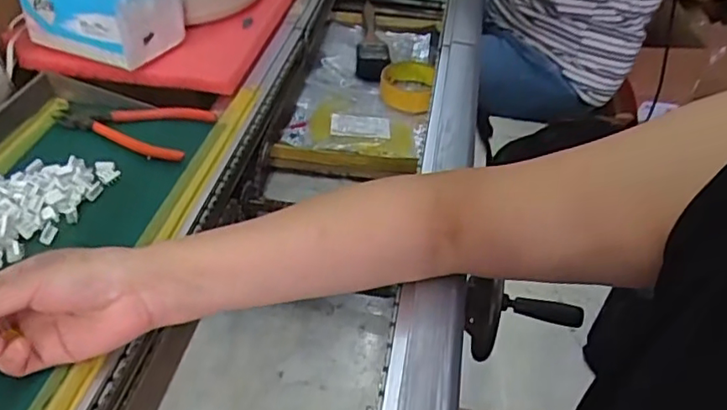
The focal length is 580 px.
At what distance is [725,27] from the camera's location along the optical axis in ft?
4.765

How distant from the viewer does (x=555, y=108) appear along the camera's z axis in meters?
0.986

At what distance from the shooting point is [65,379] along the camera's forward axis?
368mm

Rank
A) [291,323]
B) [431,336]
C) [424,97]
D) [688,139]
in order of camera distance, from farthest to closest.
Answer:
[424,97], [291,323], [431,336], [688,139]

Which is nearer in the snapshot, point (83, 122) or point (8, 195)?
point (8, 195)

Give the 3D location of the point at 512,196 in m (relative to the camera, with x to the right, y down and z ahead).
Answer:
(0.098, -0.006, 0.378)

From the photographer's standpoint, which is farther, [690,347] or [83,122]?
[83,122]

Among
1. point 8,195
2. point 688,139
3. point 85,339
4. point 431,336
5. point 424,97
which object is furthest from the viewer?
point 424,97

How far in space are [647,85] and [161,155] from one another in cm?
122.7

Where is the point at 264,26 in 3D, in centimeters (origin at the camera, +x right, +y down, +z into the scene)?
(-11.6, -20.9, 67.7)

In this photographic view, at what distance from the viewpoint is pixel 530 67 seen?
3.113 feet

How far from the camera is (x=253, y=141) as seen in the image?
58.0cm

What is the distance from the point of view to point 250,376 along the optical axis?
500 millimetres

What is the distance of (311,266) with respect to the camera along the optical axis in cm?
40.0

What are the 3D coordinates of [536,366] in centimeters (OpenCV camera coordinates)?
(19.4, 18.1, 64.7)

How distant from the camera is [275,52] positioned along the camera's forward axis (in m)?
0.671

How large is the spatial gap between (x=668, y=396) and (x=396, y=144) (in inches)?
19.09

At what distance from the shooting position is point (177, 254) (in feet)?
1.211

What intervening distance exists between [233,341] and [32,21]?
0.383 meters

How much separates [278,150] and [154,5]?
20.4 centimetres

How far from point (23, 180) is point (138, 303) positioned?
7.87 inches

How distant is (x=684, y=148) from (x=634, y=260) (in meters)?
0.066
